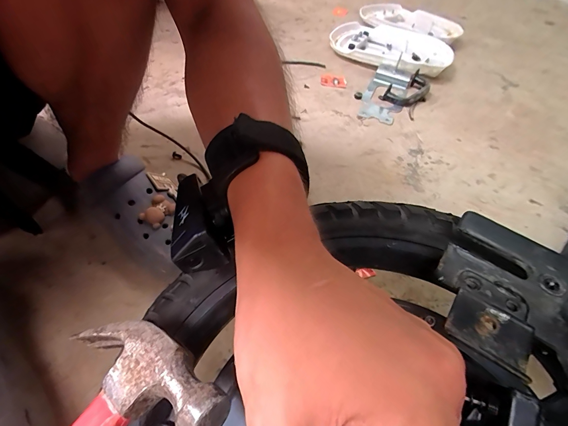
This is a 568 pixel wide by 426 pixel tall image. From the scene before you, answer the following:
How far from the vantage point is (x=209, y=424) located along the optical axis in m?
0.142

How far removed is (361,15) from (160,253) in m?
1.049

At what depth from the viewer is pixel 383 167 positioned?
0.591 meters

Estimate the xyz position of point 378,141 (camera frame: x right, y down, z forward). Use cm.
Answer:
(19.6, -14.8, 63.3)

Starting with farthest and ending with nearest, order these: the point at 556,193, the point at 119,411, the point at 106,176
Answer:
1. the point at 556,193
2. the point at 106,176
3. the point at 119,411

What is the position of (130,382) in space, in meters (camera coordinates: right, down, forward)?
(-0.081, 0.089, 0.159)

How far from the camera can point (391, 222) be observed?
0.227 meters

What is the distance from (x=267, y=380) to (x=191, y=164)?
487 mm

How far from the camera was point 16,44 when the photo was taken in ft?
0.692

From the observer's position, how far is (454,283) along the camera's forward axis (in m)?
0.171

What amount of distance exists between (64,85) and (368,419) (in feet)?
0.992

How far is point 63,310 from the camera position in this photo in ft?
1.162

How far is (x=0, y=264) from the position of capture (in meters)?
0.386

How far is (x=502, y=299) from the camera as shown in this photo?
16.2cm

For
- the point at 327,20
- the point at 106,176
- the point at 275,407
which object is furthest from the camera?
the point at 327,20

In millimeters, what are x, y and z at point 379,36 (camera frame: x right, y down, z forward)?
(294, -545, 936)

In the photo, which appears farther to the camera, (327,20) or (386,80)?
(327,20)

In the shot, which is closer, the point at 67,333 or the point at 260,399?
the point at 260,399

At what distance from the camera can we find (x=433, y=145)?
0.635 metres

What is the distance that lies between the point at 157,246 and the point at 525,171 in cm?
70.0

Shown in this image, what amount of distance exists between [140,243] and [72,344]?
127mm

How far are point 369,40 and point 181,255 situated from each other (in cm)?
98.4

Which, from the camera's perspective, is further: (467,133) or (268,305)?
(467,133)
